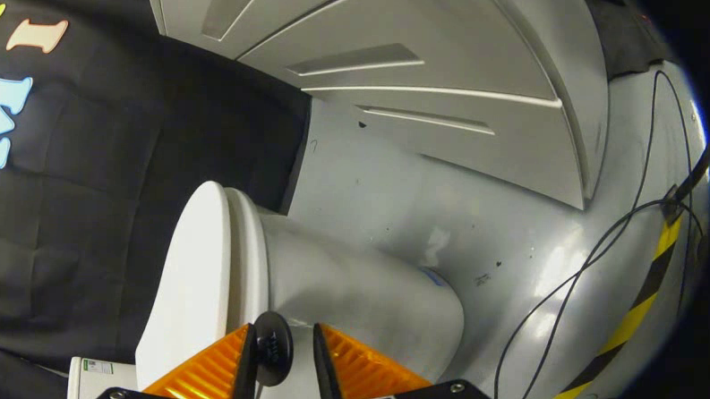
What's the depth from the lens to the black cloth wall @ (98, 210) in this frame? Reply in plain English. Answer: Its depth is about 68.0 centimeters.
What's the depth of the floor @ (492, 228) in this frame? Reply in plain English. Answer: Its depth is about 49.6 centimeters.
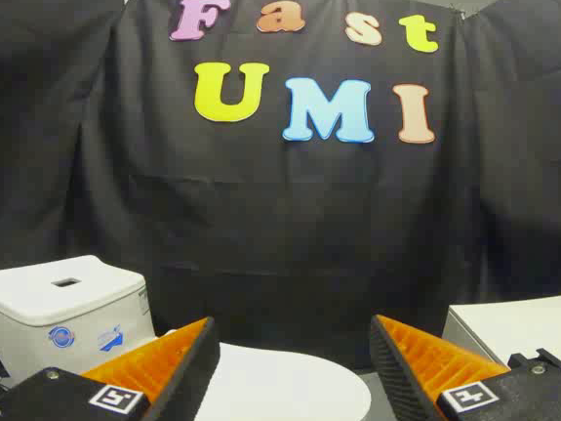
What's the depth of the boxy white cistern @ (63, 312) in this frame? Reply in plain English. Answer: Its depth is about 34.9 centimeters.
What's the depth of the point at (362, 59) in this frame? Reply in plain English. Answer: Its depth is about 111.7 centimeters.
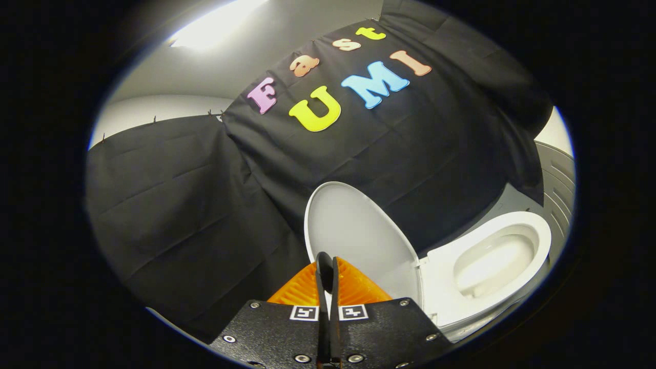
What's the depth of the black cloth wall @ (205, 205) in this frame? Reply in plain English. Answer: Its depth is about 72.9 centimeters.
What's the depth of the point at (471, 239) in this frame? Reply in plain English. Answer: Its depth is about 42.2 centimeters.
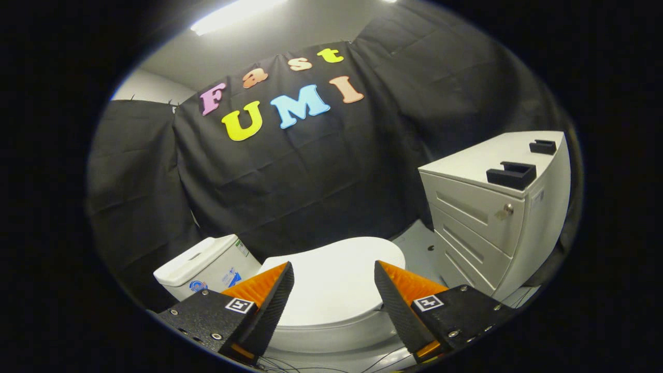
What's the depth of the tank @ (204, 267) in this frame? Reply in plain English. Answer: Its depth is about 26.5 centimeters.
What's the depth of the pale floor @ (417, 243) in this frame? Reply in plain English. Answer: Its depth is about 98.7 centimeters.
